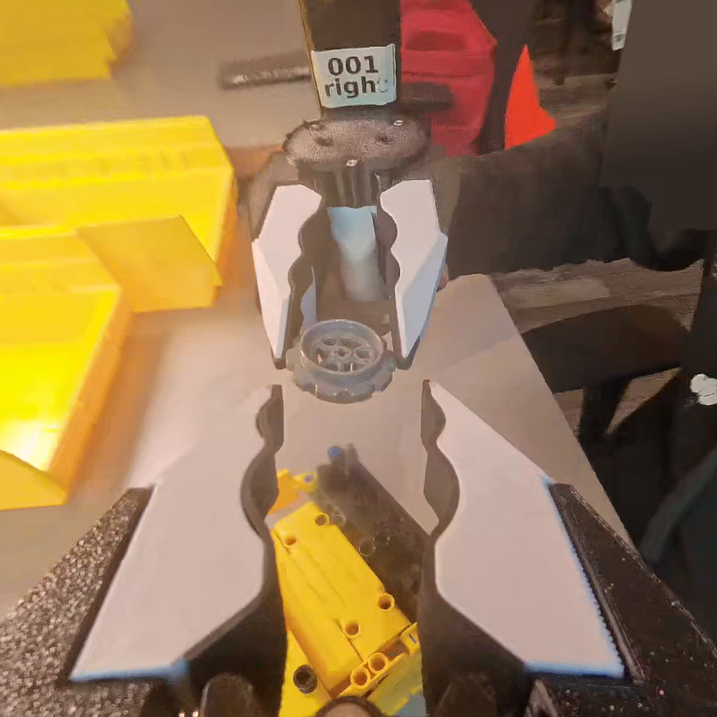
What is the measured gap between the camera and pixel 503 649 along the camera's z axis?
0.058 meters

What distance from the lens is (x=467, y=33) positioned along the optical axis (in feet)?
3.033

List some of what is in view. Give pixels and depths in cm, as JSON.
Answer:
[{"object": "vehicle", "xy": [335, 585], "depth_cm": 17.6}, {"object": "wheel", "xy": [338, 362], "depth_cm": 16.5}]

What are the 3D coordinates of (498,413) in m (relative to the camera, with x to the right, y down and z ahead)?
(0.112, 0.049, 0.368)

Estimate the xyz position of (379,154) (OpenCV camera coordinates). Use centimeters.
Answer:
(1.0, -9.0, 23.7)

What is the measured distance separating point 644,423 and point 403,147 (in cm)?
26.8

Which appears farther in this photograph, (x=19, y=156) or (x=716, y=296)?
(x=19, y=156)

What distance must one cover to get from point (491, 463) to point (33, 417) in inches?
16.39

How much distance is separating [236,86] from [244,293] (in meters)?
0.419

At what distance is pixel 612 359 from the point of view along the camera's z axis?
487 mm

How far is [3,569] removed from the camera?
0.291 metres

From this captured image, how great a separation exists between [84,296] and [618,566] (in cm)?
46.7

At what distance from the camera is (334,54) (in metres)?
0.244

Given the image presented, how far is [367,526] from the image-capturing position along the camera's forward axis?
0.643 feet

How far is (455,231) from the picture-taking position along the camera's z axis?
1.165 ft

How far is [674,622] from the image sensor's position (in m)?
0.062
